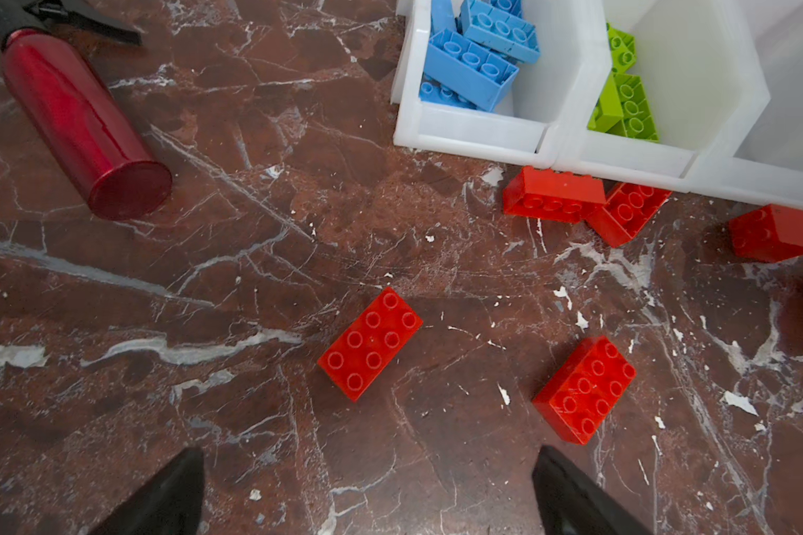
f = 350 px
<question>If the red plastic lego brick at x=354, y=360 gets picked up only if it is not farther from the camera than the lime green studded plastic brick at x=623, y=42, does the red plastic lego brick at x=354, y=360 get picked up?</question>
<answer>yes</answer>
<question>If I'm facing the camera, should I look to my right or left of the red plastic lego brick at x=354, y=360 to find the lime green lego at x=608, y=114?</question>
<answer>left</answer>
<question>If the image is read out row by row starting from the top, is the red plastic lego brick at x=354, y=360 reached after the lime green lego at x=608, y=114?</question>
<answer>yes</answer>
<question>Turn this picture upside down. Is the red plastic lego brick at x=354, y=360 then on the left or right of the lime green studded plastic brick at x=623, y=42?</question>
<answer>right</answer>
